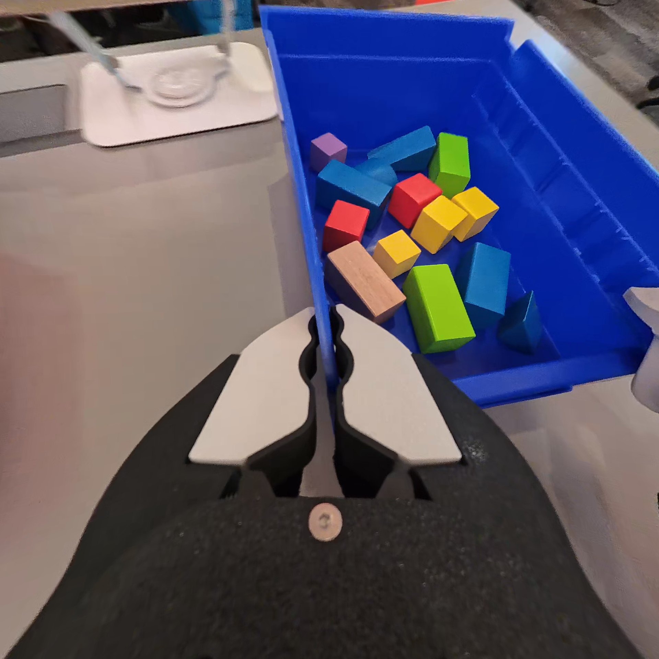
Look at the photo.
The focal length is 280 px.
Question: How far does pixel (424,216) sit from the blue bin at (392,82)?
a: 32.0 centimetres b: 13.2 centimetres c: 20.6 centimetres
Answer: b

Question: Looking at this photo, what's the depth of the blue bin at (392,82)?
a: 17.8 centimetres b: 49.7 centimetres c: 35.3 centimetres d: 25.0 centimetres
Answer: d

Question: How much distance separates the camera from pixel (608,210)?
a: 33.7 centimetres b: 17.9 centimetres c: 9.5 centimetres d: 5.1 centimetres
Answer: b

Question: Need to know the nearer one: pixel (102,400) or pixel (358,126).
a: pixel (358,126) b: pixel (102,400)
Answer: b

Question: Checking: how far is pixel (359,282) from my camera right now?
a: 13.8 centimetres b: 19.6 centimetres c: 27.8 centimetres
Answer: b

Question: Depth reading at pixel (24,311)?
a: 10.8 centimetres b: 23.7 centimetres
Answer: b

